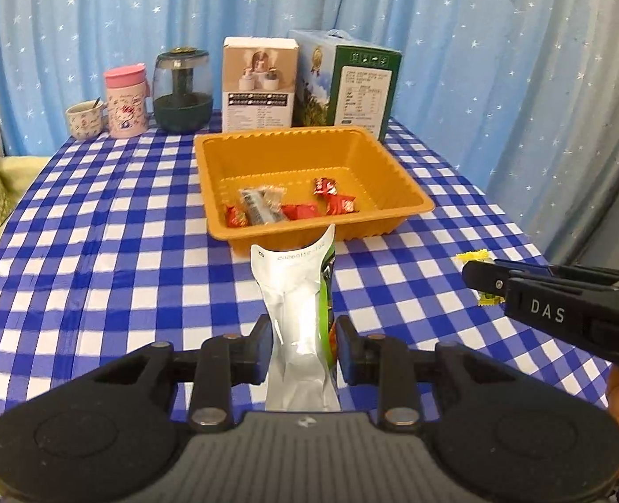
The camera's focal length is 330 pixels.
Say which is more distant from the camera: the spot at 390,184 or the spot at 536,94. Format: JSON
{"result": "spot at 536,94"}
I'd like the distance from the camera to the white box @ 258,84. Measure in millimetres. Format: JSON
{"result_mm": 535}
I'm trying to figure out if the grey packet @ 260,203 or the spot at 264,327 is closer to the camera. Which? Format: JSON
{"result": "spot at 264,327"}
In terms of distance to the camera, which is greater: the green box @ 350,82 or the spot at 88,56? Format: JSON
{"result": "spot at 88,56"}
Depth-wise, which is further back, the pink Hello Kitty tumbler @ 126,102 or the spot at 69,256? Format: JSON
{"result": "pink Hello Kitty tumbler @ 126,102"}
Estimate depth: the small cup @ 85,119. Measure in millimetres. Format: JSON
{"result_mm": 515}
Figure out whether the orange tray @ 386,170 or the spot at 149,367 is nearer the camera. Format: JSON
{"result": "spot at 149,367"}
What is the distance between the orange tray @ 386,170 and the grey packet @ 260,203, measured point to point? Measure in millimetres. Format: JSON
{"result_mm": 188}
